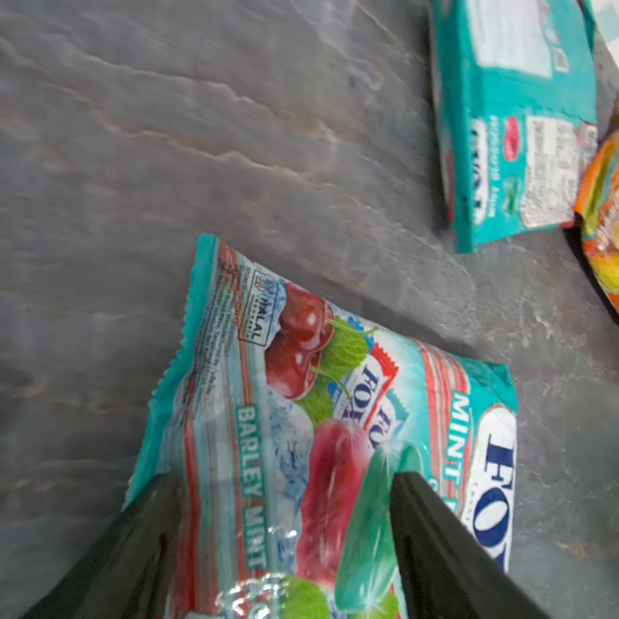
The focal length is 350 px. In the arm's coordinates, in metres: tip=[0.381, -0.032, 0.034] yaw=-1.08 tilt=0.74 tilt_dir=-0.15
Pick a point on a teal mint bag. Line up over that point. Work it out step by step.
Teal mint bag: pixel (299, 403)
Where the gripper would land: (278, 495)
Gap right in the image ≈ 0.007 m
Gap up in the image ≈ 0.022 m
Image right, in the arm's axes = (cos(yaw), sin(yaw)) = (cos(-1.08), sin(-1.08)) = (0.471, -0.882)
Image up, in the arm's axes = (-sin(yaw), cos(yaw)) = (0.882, 0.471)
Move = gap right * image right + gap up * image up = 0.007 * (0.471, -0.882) + 0.022 * (0.882, 0.471) = (0.023, 0.004) m
New position = tip + move = (0.381, -0.032) + (0.023, 0.004) = (0.404, -0.028) m
Length of the move = sqrt(0.023^2 + 0.004^2) = 0.023 m
Lined up before moving (within 0.02 m)? 0.023 >= 0.02, so no
